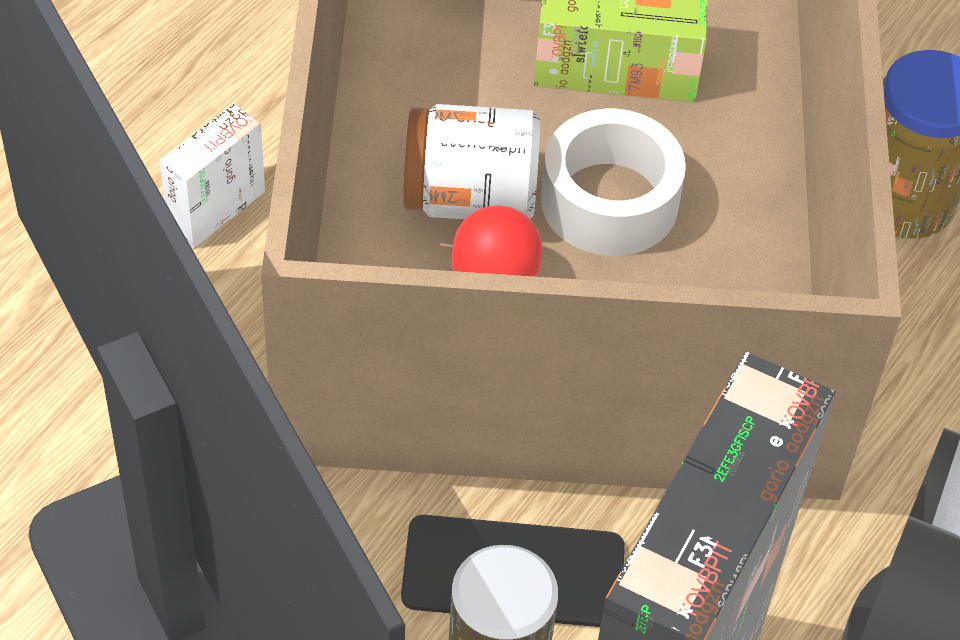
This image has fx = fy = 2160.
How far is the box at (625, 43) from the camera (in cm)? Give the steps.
Physical size: about 13.0 cm
Endpoints: (538, 36), (703, 51)
Size in pixels = sqrt((703 - 538)^2 + (51 - 36)^2) = 166 px
Depth = focal length * physical size / size in pixels = 2160 * 13.0 / 166 = 169.2 cm
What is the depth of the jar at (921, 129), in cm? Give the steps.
Physical size: about 14.7 cm
Endpoints: (921, 50), (921, 237)
Size in pixels = 237 - 50 = 187 px
Depth = focal length * physical size / size in pixels = 2160 * 14.7 / 187 = 169.8 cm
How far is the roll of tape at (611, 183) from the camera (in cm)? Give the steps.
Physical size: about 11.6 cm
Endpoints: (603, 254), (621, 109)
Size in pixels = sqrt((621 - 603)^2 + (254 - 109)^2) = 146 px
Depth = focal length * physical size / size in pixels = 2160 * 11.6 / 146 = 171.6 cm
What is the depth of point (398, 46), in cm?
175.7
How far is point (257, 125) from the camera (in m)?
1.599
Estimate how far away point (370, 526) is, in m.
1.496
